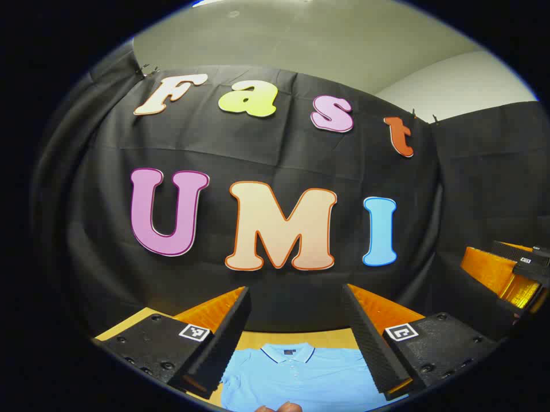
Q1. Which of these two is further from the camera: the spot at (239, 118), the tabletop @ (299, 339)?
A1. the spot at (239, 118)

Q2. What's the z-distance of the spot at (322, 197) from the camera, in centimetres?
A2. 56.1 cm

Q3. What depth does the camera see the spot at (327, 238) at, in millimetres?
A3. 535 mm

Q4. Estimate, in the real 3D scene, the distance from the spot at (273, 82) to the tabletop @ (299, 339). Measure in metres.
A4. 1.190 m

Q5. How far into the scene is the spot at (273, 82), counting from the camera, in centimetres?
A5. 66.7 cm

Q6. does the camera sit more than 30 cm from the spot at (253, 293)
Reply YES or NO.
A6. YES

